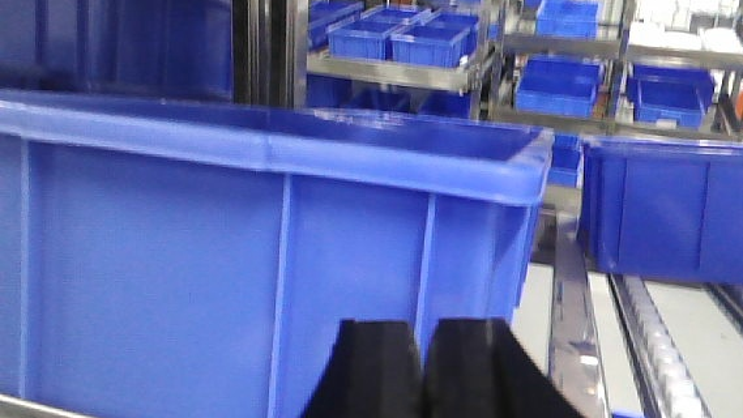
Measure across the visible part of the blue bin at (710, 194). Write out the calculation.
Actual size ≈ 17.6 cm
Opposite edges: (707, 281), (713, 144)
Apparent size = √((713 − 707)² + (281 − 144)²) = 137 px
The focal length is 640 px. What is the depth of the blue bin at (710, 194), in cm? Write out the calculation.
Distance from the camera = focal length × actual size / apparent size = 640 × 17.6 / 137 = 82.2 cm
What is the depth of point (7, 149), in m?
0.328
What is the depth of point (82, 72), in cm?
80.0
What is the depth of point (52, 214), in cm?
33.1
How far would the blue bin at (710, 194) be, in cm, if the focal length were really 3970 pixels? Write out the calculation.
Distance from the camera = focal length × actual size / apparent size = 3970 × 17.6 / 137 = 510.0 cm
